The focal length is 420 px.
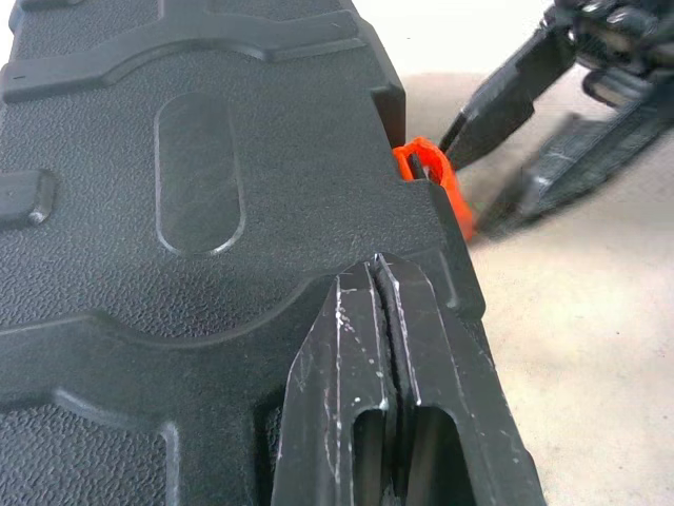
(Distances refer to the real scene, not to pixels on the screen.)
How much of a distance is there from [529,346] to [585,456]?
3.5cm

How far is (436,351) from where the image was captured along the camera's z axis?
0.063 m

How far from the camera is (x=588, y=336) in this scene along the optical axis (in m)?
0.139

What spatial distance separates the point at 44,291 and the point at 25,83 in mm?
83

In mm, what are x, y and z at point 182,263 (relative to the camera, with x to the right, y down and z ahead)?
(-38, 2, 103)

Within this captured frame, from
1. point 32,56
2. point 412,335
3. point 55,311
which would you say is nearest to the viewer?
point 412,335

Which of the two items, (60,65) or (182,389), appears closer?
(182,389)

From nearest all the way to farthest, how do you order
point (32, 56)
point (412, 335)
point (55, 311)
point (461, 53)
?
point (412, 335) < point (55, 311) < point (32, 56) < point (461, 53)

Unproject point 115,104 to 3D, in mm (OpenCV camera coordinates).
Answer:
(-72, -48, 133)

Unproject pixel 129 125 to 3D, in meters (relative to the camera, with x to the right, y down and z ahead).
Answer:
(-0.064, -0.040, 0.128)

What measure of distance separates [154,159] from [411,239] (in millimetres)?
77

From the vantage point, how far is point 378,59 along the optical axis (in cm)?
14.0

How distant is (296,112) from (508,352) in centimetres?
10.3

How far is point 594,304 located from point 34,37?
0.224 meters

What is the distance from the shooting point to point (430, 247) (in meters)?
0.105

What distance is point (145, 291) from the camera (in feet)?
0.322

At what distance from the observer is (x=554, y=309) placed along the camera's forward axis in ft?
0.470

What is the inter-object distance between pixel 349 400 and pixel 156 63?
13.7cm

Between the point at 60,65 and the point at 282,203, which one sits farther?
the point at 60,65

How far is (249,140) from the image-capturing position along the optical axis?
123 millimetres

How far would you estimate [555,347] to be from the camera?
137 mm

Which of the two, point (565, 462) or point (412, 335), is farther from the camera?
point (565, 462)

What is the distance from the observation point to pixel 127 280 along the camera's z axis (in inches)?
3.92
